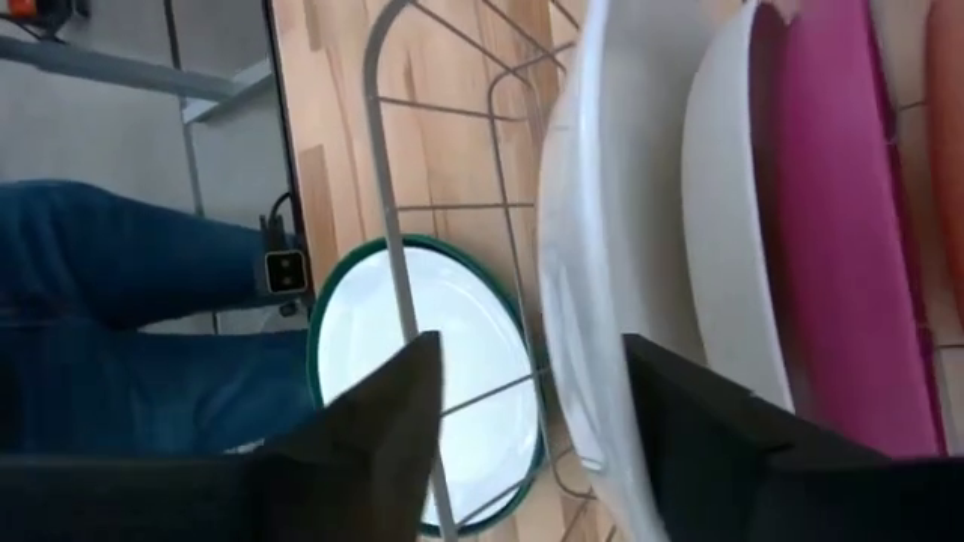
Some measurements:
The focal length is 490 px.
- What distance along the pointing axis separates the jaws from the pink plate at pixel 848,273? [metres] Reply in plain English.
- The fingertips would come level with the pink plate at pixel 848,273 after a forward move of 0.018 metres.
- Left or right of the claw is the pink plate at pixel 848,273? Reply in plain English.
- From the hand's current position, the pink plate at pixel 848,273 is to the right.
